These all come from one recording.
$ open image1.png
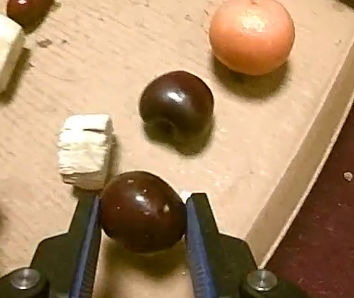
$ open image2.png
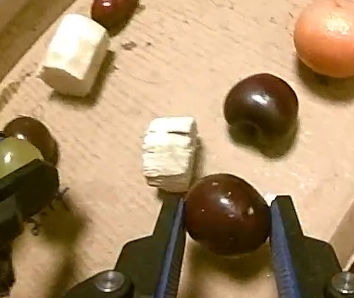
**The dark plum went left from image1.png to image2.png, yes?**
no

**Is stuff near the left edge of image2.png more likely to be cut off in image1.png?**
yes

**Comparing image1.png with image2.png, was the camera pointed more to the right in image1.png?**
yes

